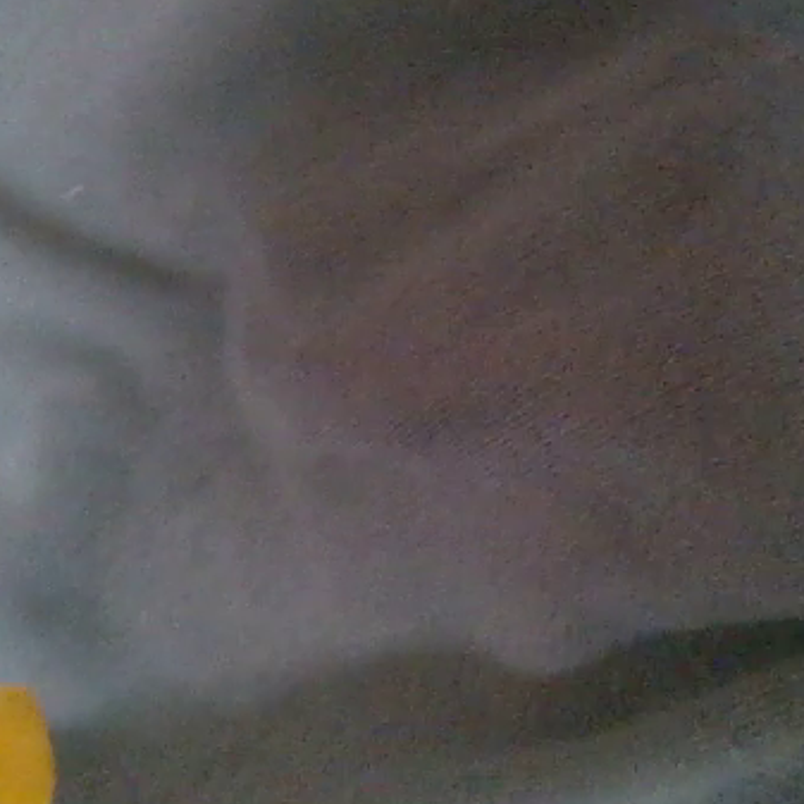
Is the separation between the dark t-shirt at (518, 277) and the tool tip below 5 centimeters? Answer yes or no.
No
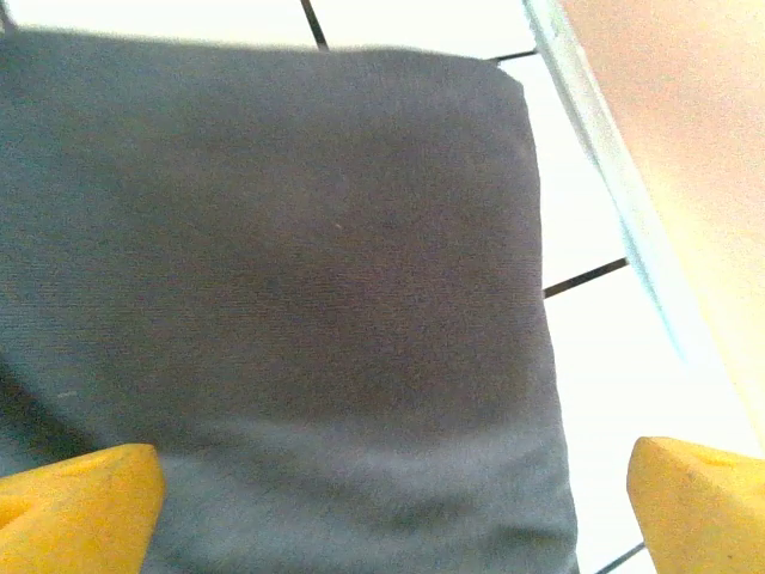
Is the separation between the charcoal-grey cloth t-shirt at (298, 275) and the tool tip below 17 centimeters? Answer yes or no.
Yes
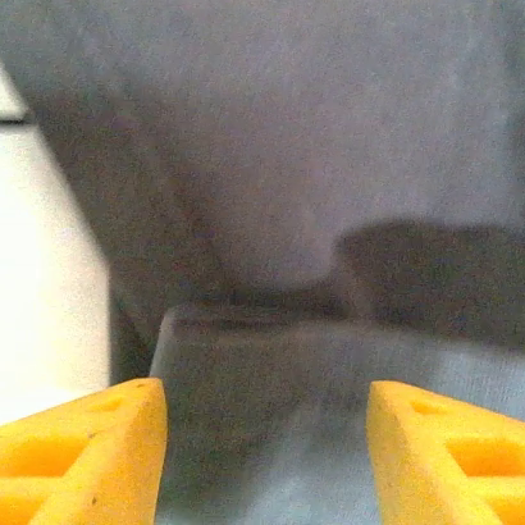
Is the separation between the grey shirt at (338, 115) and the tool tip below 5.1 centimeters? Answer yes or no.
No
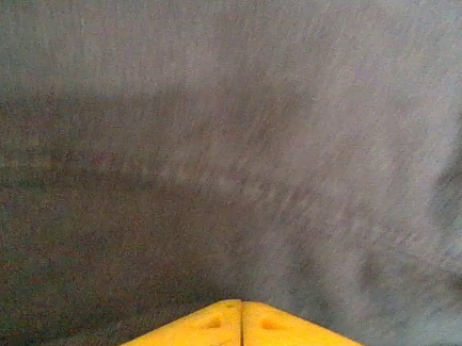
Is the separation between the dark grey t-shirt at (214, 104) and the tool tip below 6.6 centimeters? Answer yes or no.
Yes
